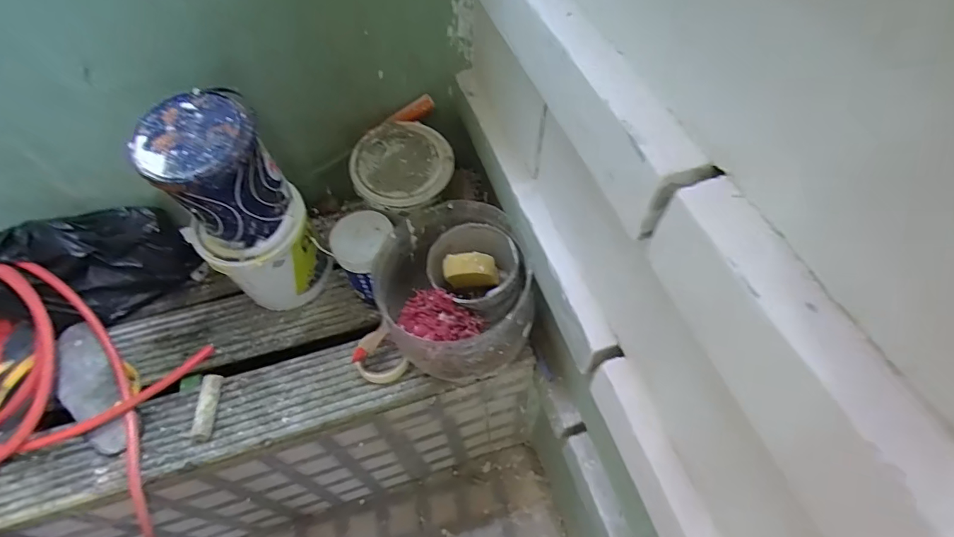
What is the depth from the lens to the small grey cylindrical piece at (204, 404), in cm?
80.4
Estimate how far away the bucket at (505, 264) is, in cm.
78.4
